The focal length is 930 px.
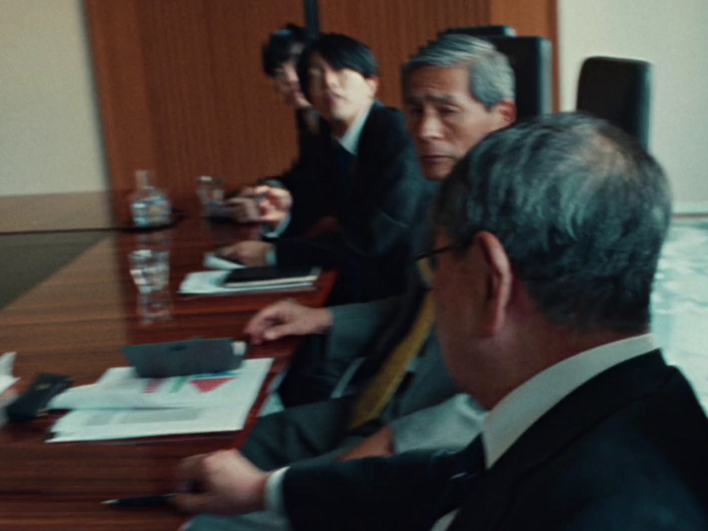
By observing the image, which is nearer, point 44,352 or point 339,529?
point 339,529

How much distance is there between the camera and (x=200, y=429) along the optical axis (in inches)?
49.3

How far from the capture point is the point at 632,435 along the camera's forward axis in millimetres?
738

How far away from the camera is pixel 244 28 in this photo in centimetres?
513

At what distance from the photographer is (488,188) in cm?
84

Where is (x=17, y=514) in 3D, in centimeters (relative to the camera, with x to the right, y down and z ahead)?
(-39, 29, 107)

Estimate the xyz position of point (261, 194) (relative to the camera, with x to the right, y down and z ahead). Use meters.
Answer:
(-0.27, -0.21, 2.70)

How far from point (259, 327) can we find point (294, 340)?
0.07 meters

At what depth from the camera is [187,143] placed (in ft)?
17.5

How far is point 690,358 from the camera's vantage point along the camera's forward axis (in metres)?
3.21

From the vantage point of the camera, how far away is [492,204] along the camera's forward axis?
0.84m

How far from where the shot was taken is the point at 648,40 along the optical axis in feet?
16.8

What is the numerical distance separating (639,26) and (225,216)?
3300 mm

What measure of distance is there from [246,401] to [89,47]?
4.33 meters

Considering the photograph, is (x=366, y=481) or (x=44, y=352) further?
(x=44, y=352)

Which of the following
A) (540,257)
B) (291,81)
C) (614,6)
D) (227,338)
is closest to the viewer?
(540,257)

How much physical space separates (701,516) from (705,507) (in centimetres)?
1

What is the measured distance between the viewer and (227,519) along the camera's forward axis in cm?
140

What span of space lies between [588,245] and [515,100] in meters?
1.88

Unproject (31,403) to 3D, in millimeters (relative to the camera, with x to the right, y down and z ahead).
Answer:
(-465, 199, 1340)

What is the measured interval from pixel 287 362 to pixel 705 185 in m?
4.34

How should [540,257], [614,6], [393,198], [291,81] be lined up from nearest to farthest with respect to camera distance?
[540,257]
[393,198]
[291,81]
[614,6]

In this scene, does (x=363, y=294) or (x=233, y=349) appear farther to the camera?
(x=363, y=294)
